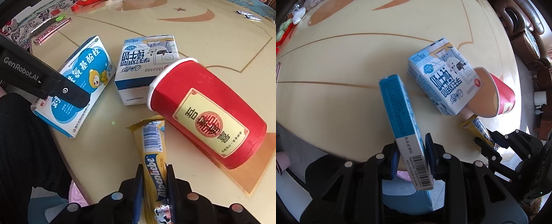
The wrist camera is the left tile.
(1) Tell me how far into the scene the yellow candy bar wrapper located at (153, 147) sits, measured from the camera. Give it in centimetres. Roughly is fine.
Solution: 11 centimetres or so.
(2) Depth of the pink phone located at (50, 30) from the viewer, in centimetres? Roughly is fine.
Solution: I'd estimate 42 centimetres.
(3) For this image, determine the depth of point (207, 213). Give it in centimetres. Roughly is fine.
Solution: Its depth is about 5 centimetres.
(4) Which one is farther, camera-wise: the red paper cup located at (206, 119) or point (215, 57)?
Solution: That's point (215, 57).
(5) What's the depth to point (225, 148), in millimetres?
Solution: About 81 millimetres from the camera.
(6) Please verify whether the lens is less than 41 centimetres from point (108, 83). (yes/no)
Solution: yes
